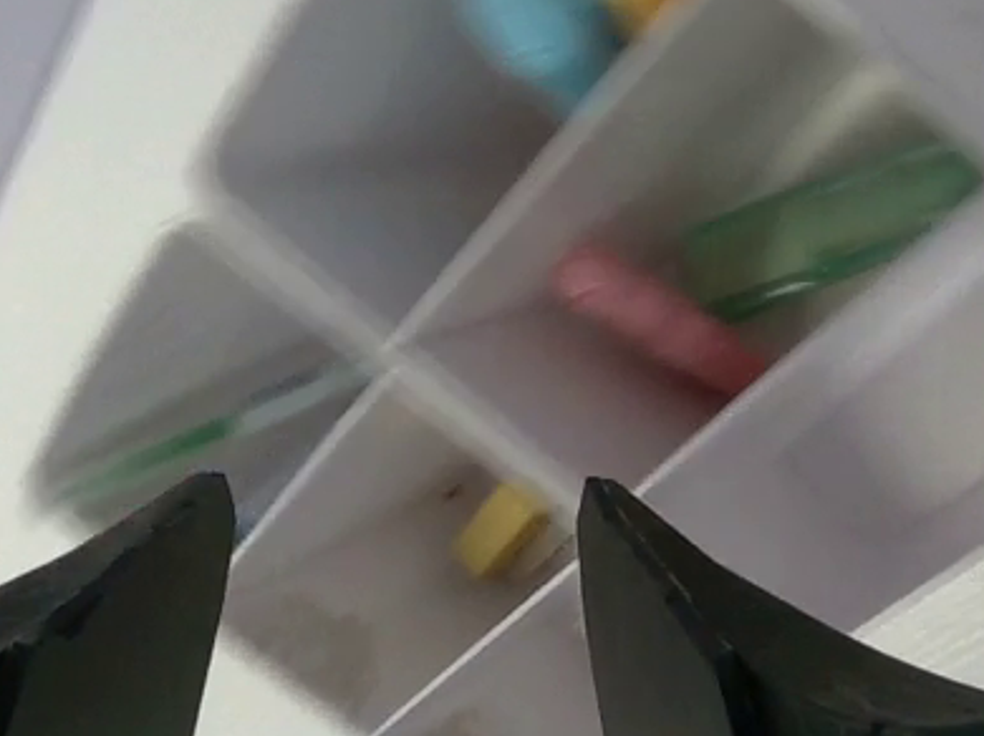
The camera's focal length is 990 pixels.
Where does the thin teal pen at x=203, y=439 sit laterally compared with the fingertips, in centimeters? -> 5.5 cm left.
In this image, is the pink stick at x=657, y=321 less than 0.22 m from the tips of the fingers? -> Yes.
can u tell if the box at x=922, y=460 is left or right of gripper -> Right.
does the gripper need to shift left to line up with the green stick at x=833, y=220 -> No.
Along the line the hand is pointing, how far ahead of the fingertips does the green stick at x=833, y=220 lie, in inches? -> 3.7 in.
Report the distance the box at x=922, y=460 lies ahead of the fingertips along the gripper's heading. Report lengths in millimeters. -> 62 mm.
